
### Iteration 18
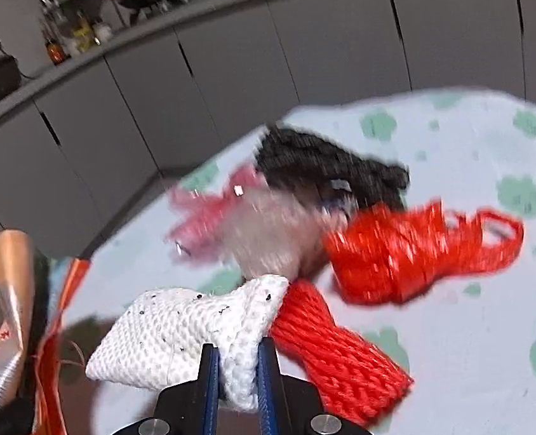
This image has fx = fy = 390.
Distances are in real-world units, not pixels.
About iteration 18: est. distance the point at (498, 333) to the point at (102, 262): 0.347 metres
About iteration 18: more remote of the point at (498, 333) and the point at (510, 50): The point at (510, 50)

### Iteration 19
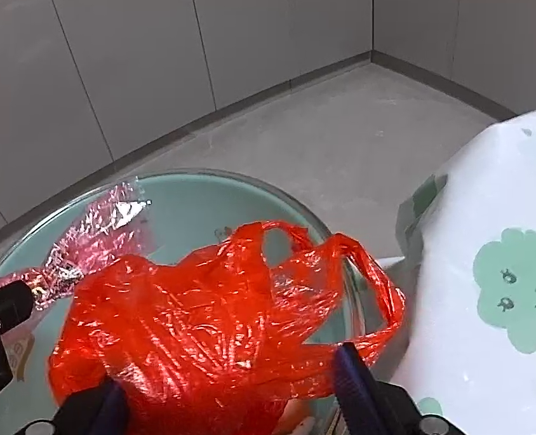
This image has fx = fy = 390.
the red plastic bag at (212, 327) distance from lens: 0.108 metres
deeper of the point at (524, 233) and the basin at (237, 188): The basin at (237, 188)
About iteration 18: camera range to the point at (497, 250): 0.237 metres

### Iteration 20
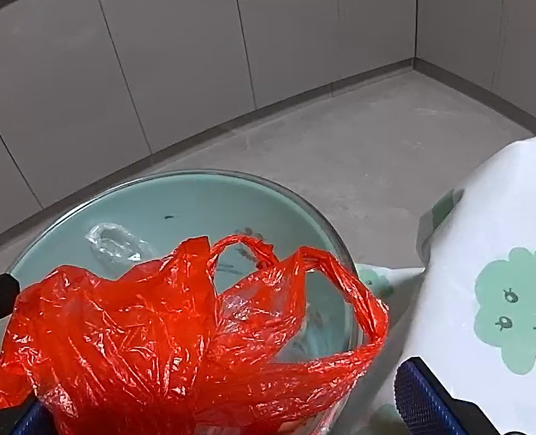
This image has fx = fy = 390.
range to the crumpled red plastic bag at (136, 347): 0.096 metres
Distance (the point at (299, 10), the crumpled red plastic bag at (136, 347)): 1.324 metres

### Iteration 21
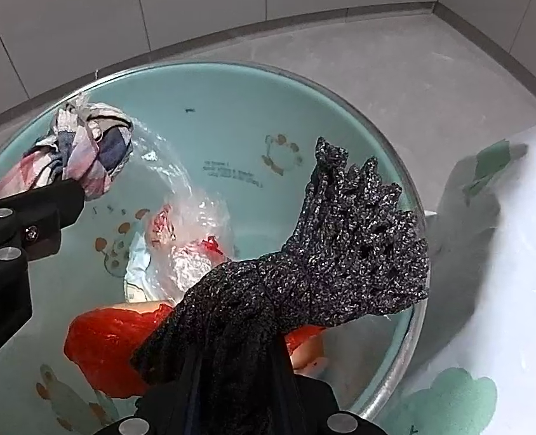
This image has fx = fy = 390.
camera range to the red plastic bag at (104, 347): 0.167 metres
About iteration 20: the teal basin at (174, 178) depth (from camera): 0.259 metres
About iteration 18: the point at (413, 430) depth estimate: 0.169 metres
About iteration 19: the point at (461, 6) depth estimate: 1.178 metres
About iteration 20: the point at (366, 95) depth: 1.525 metres
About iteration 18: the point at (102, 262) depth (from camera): 0.364 metres
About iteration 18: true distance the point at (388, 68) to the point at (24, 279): 1.338 metres
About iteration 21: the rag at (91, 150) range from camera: 0.138 metres
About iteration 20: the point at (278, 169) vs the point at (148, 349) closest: The point at (148, 349)
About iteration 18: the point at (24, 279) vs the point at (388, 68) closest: The point at (24, 279)
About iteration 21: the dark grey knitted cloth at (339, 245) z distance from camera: 0.119 metres
